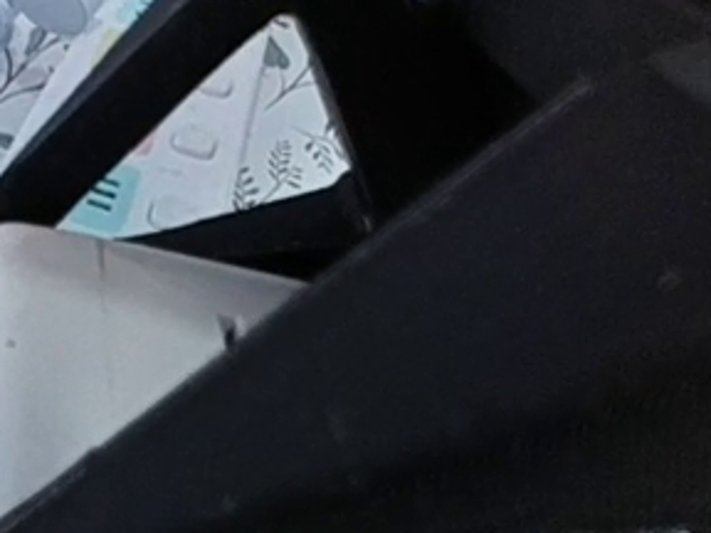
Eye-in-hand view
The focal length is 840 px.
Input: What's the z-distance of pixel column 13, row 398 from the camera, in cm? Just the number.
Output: 7.3
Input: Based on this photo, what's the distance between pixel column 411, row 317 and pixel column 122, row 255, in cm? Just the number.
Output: 6.4
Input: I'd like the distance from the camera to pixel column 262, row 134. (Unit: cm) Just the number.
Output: 40.5
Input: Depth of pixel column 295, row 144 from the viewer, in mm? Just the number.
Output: 411
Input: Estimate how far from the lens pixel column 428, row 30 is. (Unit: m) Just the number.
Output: 0.107
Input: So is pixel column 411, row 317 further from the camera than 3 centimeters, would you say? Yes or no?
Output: Yes.
